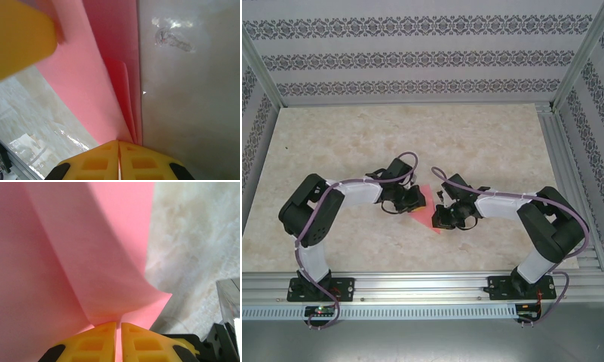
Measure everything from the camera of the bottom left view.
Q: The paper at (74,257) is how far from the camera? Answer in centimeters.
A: 6.8
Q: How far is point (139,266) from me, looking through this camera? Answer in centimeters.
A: 10.4
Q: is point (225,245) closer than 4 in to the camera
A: Nope.
